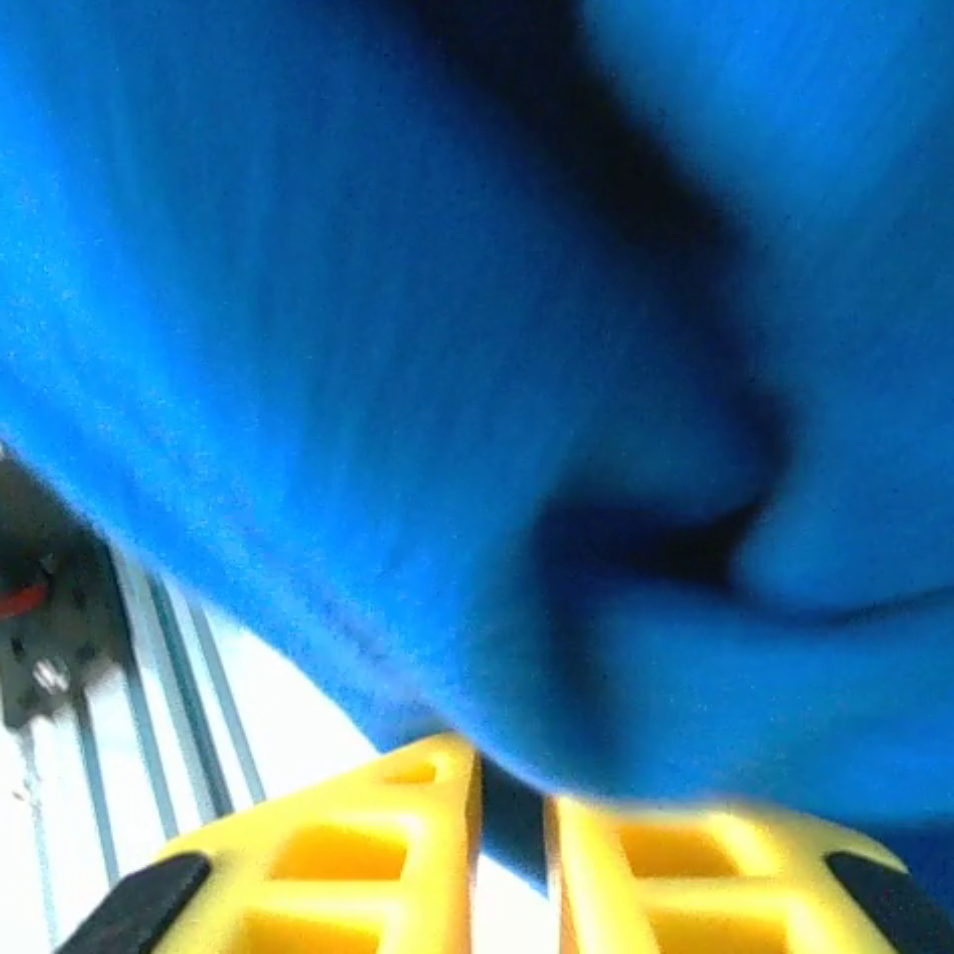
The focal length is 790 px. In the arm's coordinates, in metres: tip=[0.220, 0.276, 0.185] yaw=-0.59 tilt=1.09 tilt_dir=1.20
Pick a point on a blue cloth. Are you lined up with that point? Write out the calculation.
Blue cloth: pixel (749, 431)
Spot straight below the gripper: (735, 905)
Error right in the image: about 0.035 m
Error up in the image: about 0.011 m
Image right, in the arm's axes = (cos(yaw), sin(yaw)) = (cos(-0.59), sin(-0.59)) = (0.831, -0.556)
Image up, in the arm's axes = (-sin(yaw), cos(yaw)) = (0.556, 0.831)
Move = error right * image right + error up * image up = 0.035 * (0.831, -0.556) + 0.011 * (0.556, 0.831) = (0.035, -0.010) m
Goal = tip + move = (0.220, 0.276) + (0.035, -0.010) = (0.255, 0.266) m
Length of the move = sqrt(0.035^2 + (-0.010)^2) = 0.036 m
Lined up (within 0.02 m)? 0.036 >= 0.02, so no
